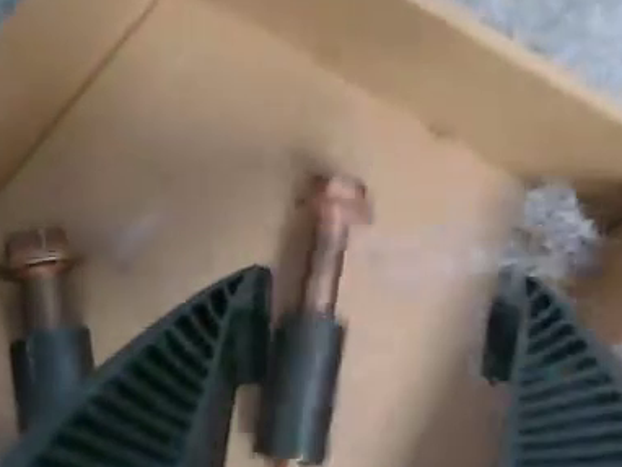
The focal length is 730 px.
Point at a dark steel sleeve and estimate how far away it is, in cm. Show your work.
Pixel: (300, 389)
Edges: (289, 457), (311, 313)
Apparent size = sqrt((311 - 289)**2 + (457 - 313)**2) = 146 px
Physical size ~ 3.3 cm
Depth = focal length * physical size / apparent size = 730 * 3.3 / 146 = 16.5 cm
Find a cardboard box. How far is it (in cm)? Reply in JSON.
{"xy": [205, 52], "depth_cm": 21.2}
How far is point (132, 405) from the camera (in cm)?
9.2
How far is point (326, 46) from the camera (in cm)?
20.8
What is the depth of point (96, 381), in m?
0.092
